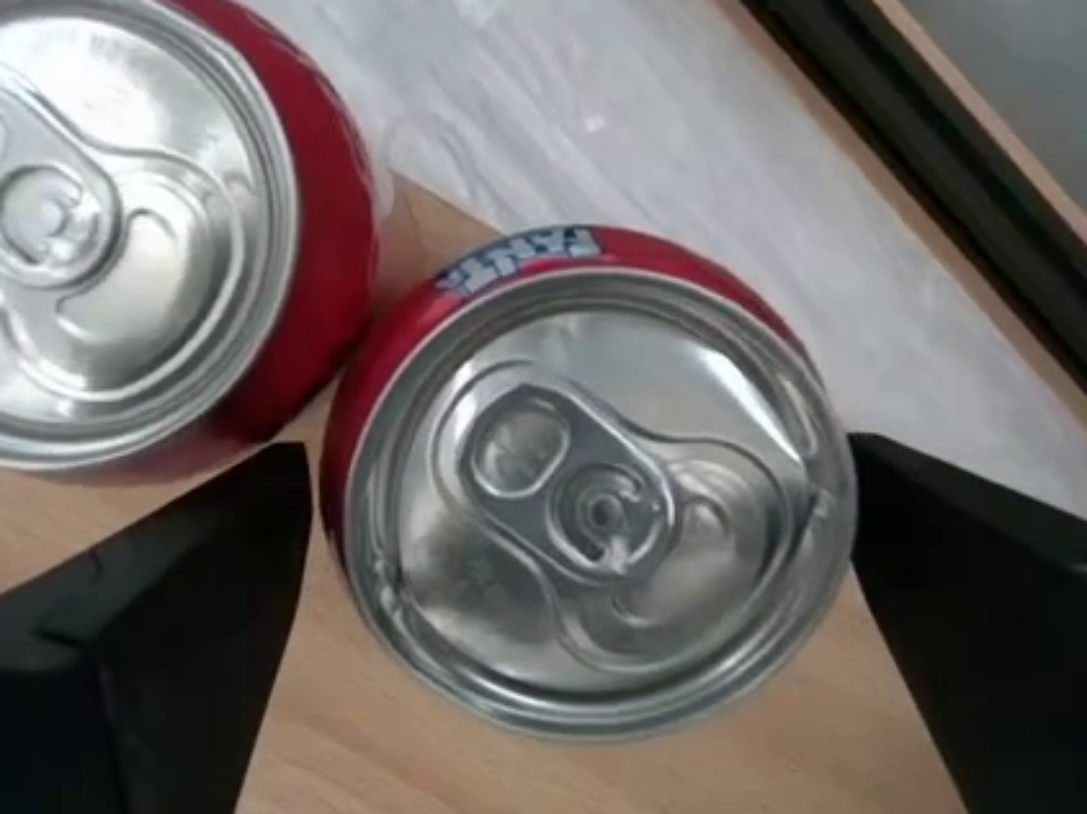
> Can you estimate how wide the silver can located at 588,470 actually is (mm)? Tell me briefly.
Close to 56 millimeters.
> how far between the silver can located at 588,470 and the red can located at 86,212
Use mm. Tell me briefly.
Around 61 millimeters.
